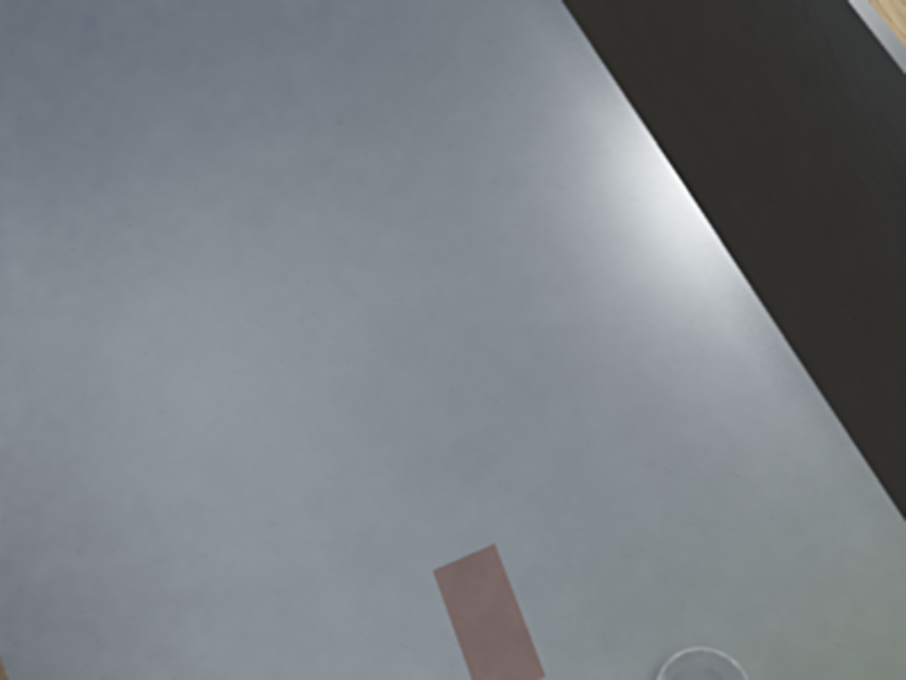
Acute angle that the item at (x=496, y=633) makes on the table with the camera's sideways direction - 70°
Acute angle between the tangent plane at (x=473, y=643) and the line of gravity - 71°
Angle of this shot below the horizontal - 68°
